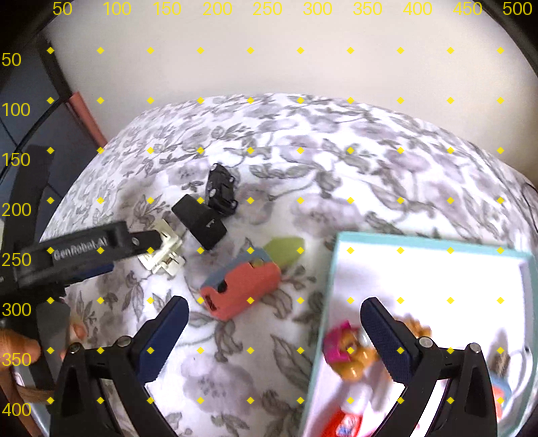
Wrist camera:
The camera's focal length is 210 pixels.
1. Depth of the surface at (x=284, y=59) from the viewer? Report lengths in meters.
0.316 m
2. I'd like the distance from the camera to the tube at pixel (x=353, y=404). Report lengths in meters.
0.113 m
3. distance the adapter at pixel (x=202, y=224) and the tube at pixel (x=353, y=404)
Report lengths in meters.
0.205 m
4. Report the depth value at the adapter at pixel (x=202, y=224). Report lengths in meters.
0.184 m
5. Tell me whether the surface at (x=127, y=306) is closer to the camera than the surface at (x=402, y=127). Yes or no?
Yes
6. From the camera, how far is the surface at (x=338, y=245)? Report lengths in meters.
0.170 m
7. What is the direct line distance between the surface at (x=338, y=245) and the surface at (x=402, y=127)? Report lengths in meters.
0.265 m
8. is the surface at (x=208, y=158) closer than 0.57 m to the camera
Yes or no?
Yes
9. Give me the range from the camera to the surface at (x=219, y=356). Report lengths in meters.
0.154 m
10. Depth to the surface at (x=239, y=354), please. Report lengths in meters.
0.153 m
